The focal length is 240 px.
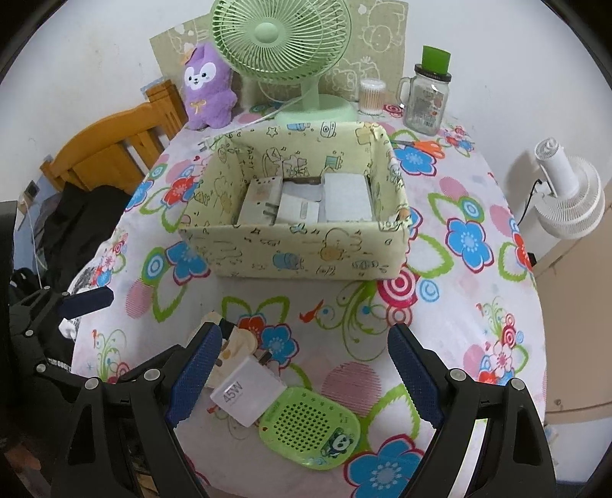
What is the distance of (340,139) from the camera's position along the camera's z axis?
25.0 centimetres

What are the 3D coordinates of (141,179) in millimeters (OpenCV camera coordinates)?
(-620, -315, 702)

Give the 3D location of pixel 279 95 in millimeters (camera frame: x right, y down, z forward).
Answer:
(-61, -411, 475)

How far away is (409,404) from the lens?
0.184 metres

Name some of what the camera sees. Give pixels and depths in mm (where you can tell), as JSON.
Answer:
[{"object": "green desk fan", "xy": [282, 43]}, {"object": "green perforated case", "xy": [310, 426], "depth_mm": 179}, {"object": "white fan", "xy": [566, 196]}, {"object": "pale yellow fabric box", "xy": [298, 253], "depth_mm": 197}]

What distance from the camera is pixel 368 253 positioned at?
19.0 cm

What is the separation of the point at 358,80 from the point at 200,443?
69.9 cm

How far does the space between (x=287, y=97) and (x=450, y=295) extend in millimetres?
551

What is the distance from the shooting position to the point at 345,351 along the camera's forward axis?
21.7 centimetres

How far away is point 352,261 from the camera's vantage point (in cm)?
20.3

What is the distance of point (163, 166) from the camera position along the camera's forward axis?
0.405 metres

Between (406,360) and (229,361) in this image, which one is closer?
(406,360)

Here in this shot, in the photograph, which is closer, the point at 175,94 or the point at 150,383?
the point at 150,383

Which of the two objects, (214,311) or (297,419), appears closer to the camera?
(297,419)

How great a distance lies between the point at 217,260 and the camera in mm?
225

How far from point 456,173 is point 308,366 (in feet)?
1.234

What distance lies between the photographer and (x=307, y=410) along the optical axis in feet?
0.610

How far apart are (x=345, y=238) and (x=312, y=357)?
122 mm
